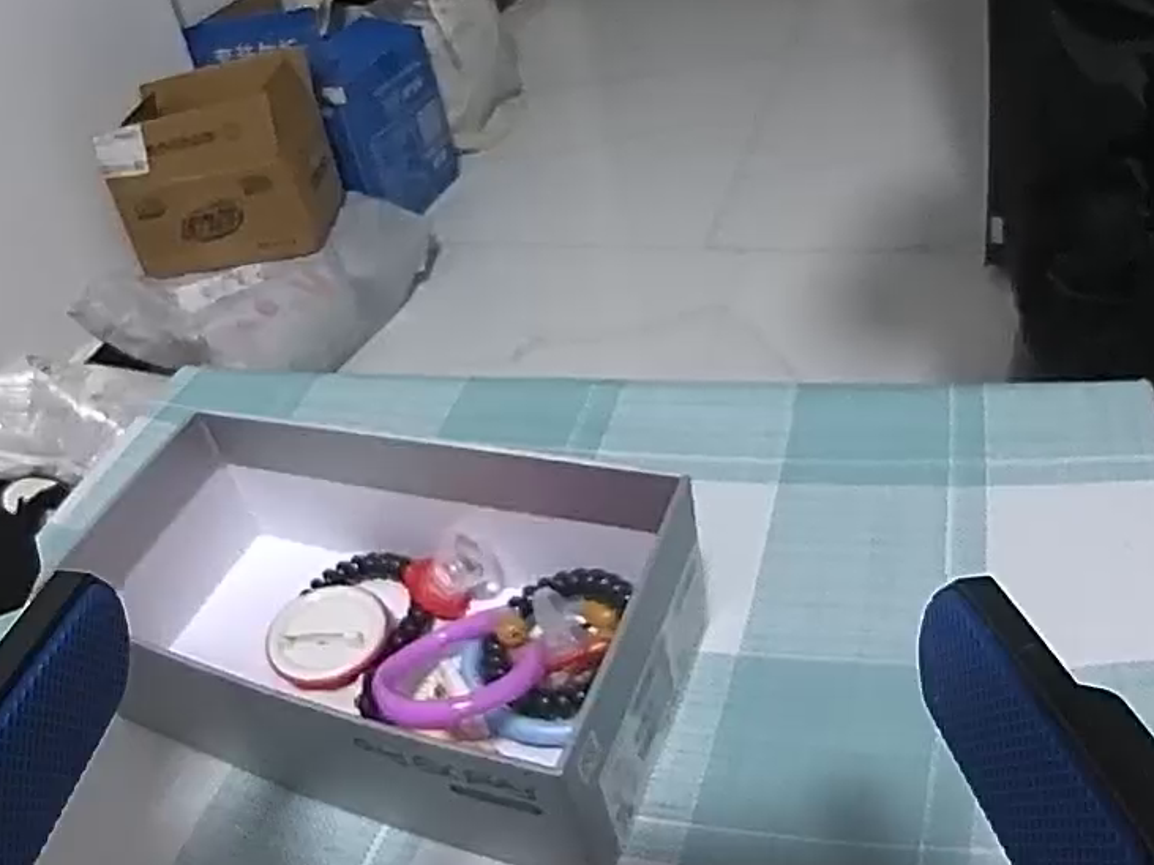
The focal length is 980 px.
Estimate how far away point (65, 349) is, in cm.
119.2
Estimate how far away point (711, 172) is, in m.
1.460
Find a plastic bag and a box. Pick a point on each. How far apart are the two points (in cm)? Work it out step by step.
Plastic bag: pixel (314, 311), depth ~ 116.0 cm
Box: pixel (236, 510), depth ~ 34.6 cm
Difference in the image plane ~ 16.4 cm
Depth difference = 116.0 - 34.6 = 81.4 cm
Distance = sqrt(difference in the image plane**2 + depth difference**2) = sqrt(16.4**2 + 81.4**2) = 83.0 cm
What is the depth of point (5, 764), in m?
0.073
